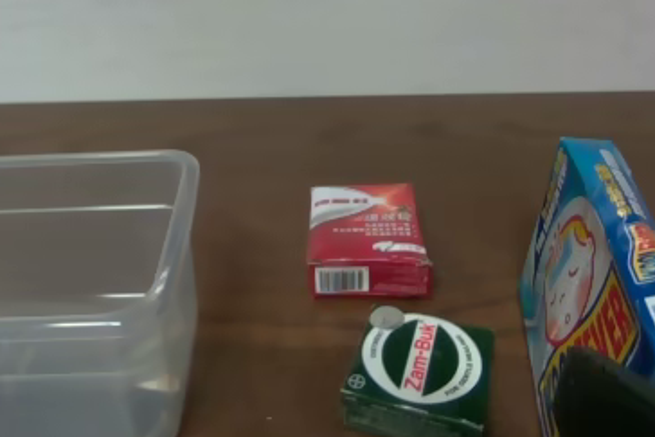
In image terms, is the container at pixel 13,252 left of the end effector?
=> yes
Which way is the green Zam-Buk box at pixel 412,394 from the hand, and how far along each of the hand's axes? Answer in a sentence.
=> Getting the fingertips onto the green Zam-Buk box at pixel 412,394 requires moving 64 millimeters right, 124 millimeters down and 123 millimeters forward.
how far is the red box at pixel 369,261 off the gripper centerline, left or right? Answer in a sentence.
=> The lateral shift required before the jaws line up with the red box at pixel 369,261 is 57 millimeters right.
side-to-side offset of the blue carton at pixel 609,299 from fingertips
Answer in a sentence.
=> With respect to the gripper tips, the lateral displacement of the blue carton is 129 millimeters right.
